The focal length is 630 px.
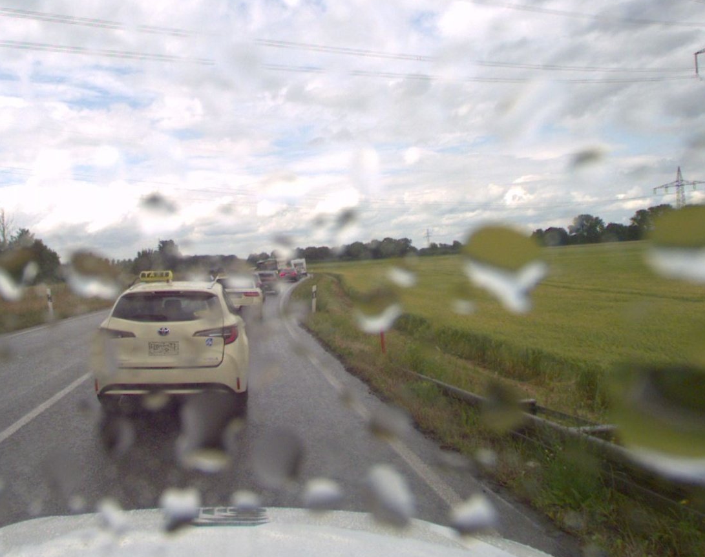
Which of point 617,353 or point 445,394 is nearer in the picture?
point 445,394

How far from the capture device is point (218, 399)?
6.49m

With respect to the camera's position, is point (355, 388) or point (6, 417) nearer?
point (6, 417)

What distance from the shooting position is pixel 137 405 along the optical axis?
6.25 meters

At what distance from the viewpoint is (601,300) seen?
29367 millimetres

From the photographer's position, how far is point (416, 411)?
682 cm

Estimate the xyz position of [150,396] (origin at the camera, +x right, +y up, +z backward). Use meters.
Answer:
(-2.15, -1.23, -6.30)

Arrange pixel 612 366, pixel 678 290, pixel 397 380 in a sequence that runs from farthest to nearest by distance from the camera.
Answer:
pixel 678 290, pixel 612 366, pixel 397 380

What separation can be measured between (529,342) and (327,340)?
4871mm

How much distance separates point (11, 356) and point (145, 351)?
6.62m

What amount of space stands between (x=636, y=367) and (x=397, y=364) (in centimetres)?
558

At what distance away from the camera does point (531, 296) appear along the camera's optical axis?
112 ft

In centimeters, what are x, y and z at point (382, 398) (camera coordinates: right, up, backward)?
(25, -141, -775)

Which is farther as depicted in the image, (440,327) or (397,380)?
(440,327)

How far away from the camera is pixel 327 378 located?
8960mm

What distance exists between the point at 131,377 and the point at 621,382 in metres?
8.11

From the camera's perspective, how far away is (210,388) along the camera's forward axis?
6.27 metres

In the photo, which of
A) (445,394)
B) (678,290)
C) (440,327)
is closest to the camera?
(445,394)

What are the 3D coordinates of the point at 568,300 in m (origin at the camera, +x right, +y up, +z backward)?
(8.88, -0.95, -30.42)

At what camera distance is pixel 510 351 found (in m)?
14.9

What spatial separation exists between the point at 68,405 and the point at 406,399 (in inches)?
146

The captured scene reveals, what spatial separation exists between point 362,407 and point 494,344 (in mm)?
9123

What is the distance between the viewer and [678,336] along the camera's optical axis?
58.4 ft
